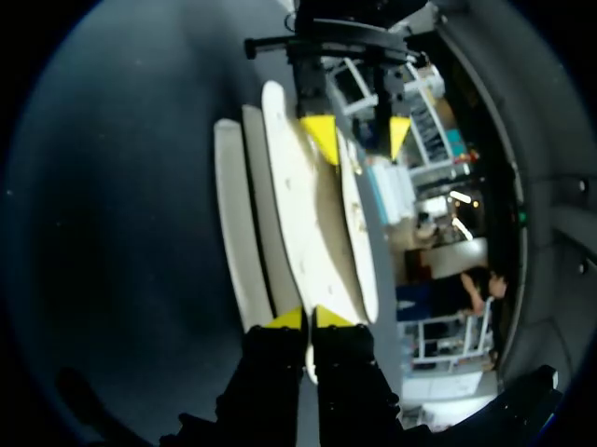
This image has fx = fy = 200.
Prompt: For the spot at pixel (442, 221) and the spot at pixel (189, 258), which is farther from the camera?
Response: The spot at pixel (442, 221)

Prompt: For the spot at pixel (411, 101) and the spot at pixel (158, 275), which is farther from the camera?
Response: The spot at pixel (411, 101)

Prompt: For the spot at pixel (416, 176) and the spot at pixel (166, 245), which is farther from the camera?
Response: The spot at pixel (416, 176)

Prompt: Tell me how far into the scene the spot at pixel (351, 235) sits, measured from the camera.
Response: Approximately 159 mm

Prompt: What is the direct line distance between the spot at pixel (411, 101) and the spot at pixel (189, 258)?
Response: Approximately 3108 mm

